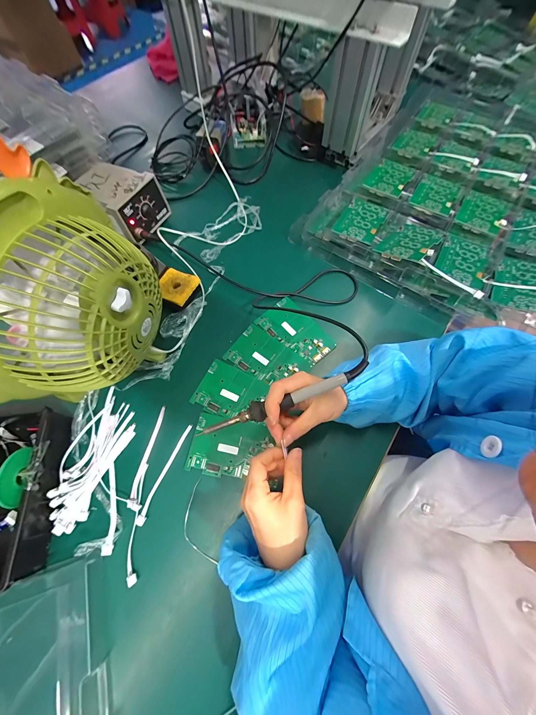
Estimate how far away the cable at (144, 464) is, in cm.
37.0
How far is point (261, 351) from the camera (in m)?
0.428
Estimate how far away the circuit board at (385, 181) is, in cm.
57.5
